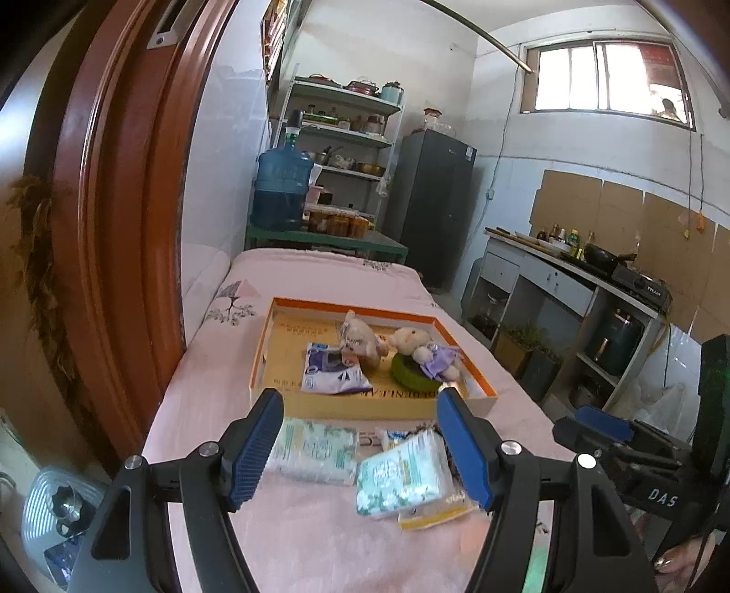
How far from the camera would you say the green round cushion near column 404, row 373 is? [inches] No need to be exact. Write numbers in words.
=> Fourteen inches.
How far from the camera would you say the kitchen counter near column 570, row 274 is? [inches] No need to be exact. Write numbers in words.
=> Forty-three inches.
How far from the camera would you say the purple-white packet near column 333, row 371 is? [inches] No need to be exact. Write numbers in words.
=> Twelve inches.
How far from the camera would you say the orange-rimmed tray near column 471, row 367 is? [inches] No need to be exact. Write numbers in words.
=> Fifteen inches.
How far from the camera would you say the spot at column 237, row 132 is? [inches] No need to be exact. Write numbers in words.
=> Nineteen inches.
